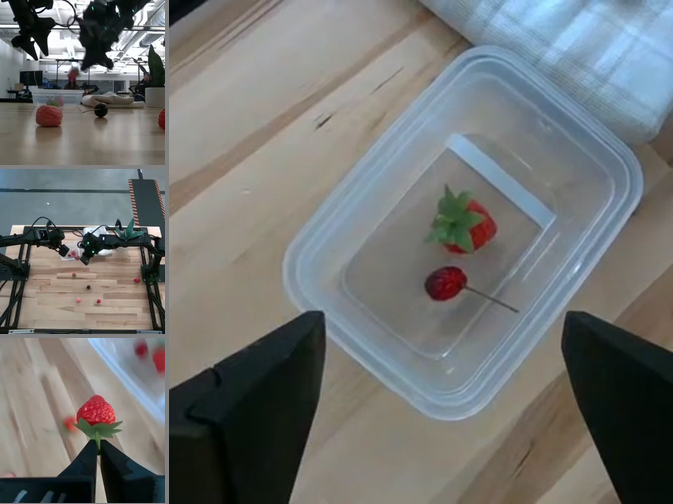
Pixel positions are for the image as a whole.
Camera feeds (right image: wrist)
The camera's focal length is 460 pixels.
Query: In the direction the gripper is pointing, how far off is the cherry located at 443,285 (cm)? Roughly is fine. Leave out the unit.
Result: 15
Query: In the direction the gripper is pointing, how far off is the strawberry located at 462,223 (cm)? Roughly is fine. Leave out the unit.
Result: 14
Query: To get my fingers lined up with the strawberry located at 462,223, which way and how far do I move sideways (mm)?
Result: right: 16
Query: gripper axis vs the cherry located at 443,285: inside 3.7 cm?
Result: No
